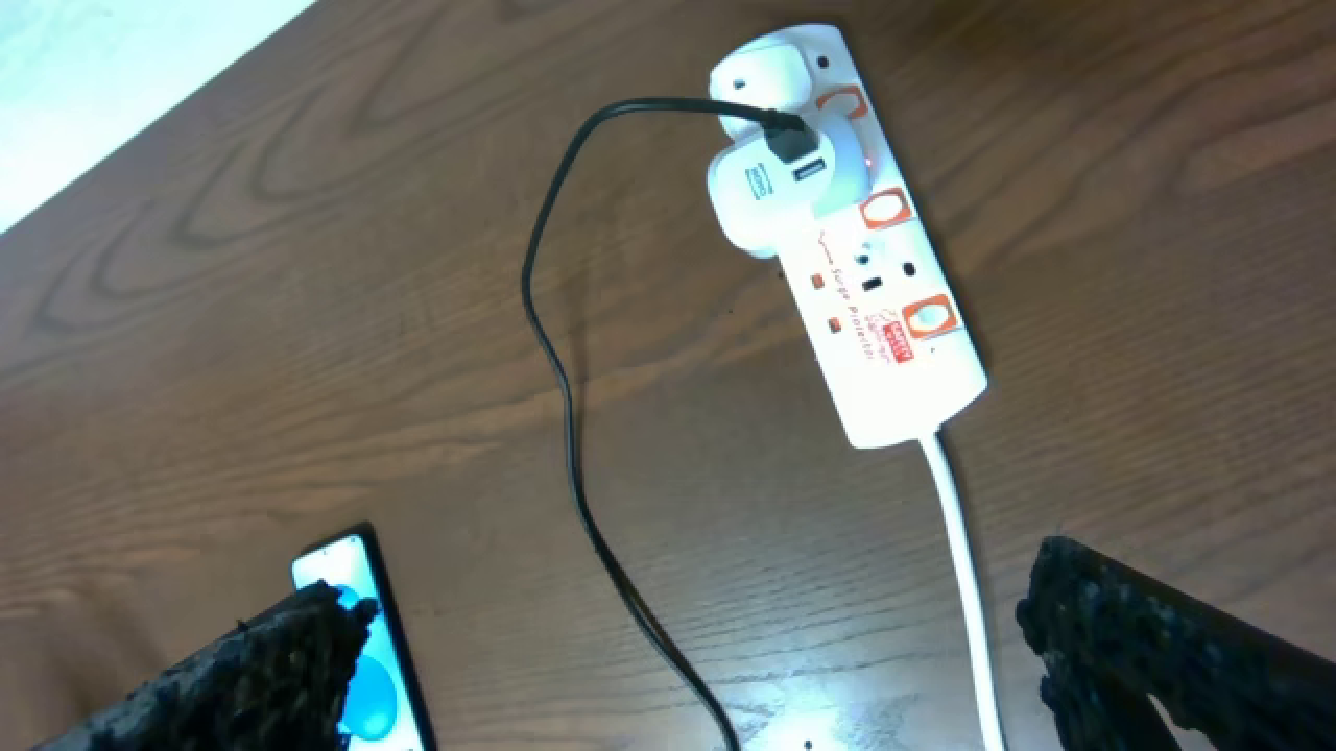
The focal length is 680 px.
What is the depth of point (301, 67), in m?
0.485
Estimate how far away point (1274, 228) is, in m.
0.274
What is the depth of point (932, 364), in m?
0.298
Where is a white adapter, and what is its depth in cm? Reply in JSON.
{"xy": [819, 211], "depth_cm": 29.1}
